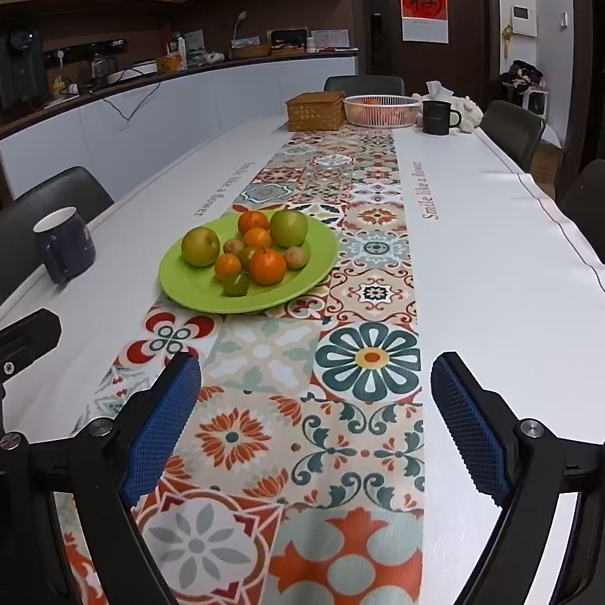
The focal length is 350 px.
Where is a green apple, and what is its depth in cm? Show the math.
Pixel: (201, 242)
Edges: (200, 226), (200, 267)
Span in the image = 267 - 226 = 41 px
Actual span: about 4.9 cm
Distance from the camera = focal length * actual span / span in the image = 350 * 4.9 / 41 = 41.8 cm
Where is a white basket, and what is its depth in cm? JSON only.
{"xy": [372, 111], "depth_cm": 98.6}
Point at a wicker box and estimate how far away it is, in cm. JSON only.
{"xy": [312, 111], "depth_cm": 99.1}
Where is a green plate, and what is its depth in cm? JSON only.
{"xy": [189, 286], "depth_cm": 38.1}
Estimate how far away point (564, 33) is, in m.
1.30
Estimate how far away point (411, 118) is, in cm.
102.7
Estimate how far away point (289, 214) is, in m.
0.43
